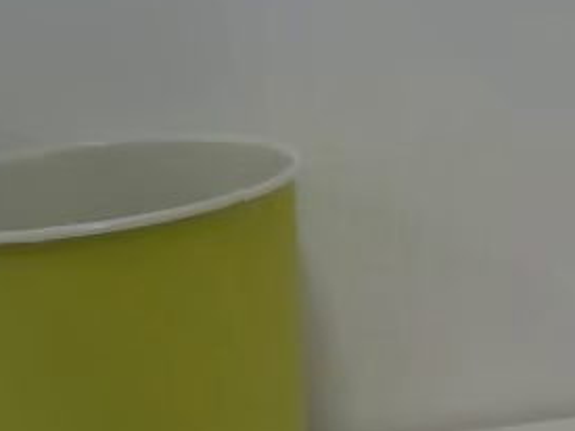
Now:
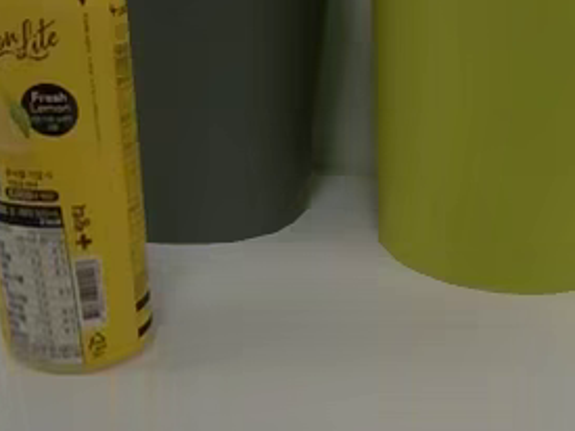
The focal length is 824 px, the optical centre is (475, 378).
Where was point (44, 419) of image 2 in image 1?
out of view
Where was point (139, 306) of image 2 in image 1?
out of view
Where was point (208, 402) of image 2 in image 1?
out of view
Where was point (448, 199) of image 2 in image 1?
out of view
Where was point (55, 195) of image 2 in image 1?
out of view
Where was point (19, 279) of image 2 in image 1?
out of view
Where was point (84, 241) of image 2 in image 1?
out of view
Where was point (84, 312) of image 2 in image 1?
out of view
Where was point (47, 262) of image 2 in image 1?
out of view
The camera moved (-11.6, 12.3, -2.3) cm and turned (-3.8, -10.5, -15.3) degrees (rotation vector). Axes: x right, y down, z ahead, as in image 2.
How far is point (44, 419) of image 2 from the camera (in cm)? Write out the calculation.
In image 1: out of view, so can't triangulate
Depth by eye ≈ 33.5 cm
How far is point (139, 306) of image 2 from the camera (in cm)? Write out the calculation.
In image 1: out of view, so can't triangulate
Depth by eye ≈ 37.2 cm
